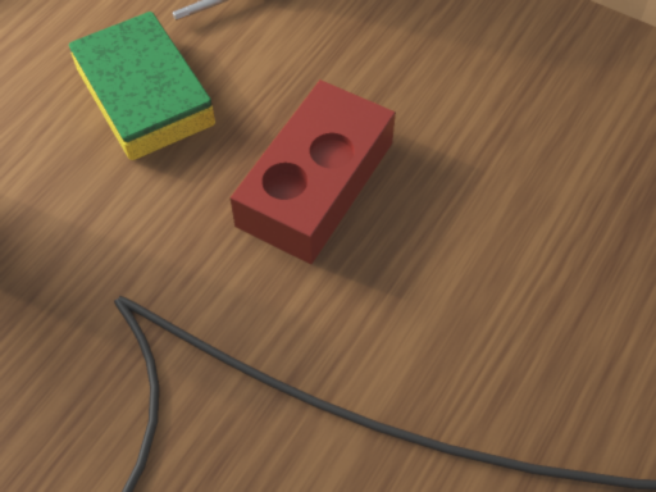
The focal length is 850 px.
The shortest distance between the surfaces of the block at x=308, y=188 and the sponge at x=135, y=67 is 5.3 centimetres.
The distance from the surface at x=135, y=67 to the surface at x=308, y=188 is 15.0 centimetres.
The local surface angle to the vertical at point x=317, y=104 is 90 degrees.
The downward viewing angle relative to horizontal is 59 degrees.
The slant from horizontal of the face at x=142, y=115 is 0 degrees.
